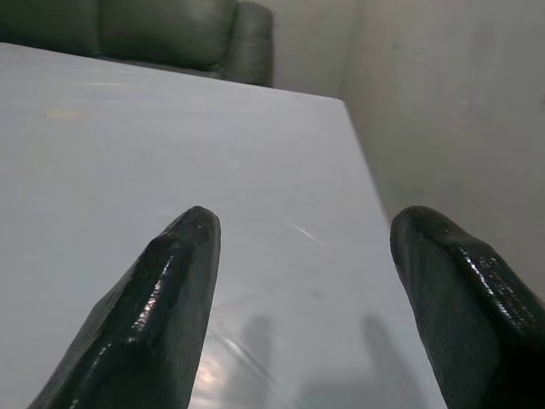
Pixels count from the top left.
point (338, 369) camera range (metres) = 0.185
range to point (127, 141) (metres) = 0.418
camera-nearest of point (206, 307) and point (152, 271) = point (152, 271)
range to point (464, 319) (metres) = 0.066
point (506, 299) depth estimate (metres) = 0.061
camera range to point (244, 187) (metres) = 0.357
